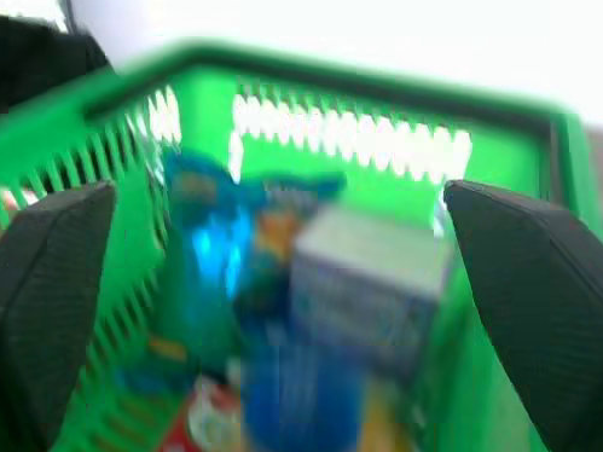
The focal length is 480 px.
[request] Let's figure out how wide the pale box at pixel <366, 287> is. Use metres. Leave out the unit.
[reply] 0.074
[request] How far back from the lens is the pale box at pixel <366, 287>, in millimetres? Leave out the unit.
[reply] 235
